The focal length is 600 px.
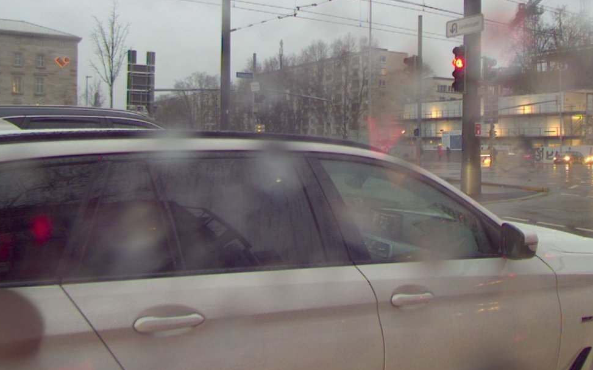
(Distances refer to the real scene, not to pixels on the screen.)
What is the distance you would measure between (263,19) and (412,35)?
9.09 meters

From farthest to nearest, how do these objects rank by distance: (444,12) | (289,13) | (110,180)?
1. (289,13)
2. (444,12)
3. (110,180)

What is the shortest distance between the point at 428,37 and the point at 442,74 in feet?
3.20

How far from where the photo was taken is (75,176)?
198 cm

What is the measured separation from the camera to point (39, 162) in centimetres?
180

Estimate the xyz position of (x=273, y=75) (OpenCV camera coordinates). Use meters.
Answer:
(-0.91, -4.13, 23.26)

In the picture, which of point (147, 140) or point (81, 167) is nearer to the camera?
point (81, 167)

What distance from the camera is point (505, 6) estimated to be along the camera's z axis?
14106mm

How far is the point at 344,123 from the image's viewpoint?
181 ft

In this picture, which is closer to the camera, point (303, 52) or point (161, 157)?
point (161, 157)

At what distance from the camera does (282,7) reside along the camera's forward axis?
2272 centimetres

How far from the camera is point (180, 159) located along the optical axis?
2163 mm

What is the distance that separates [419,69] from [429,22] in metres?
1.50

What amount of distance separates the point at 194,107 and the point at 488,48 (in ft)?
44.1

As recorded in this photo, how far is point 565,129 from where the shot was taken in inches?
2977

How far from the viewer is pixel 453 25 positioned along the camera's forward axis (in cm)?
1466

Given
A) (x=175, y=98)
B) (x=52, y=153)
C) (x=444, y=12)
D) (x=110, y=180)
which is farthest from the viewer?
(x=444, y=12)

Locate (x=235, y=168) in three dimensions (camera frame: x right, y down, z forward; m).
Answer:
(-0.23, -0.06, 2.29)

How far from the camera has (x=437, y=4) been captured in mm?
14696

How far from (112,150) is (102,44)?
2033 centimetres

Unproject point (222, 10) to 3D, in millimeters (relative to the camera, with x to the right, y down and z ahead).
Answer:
(-3150, -7102, 24908)

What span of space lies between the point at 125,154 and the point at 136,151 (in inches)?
2.2

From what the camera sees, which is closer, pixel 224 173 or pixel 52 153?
pixel 52 153
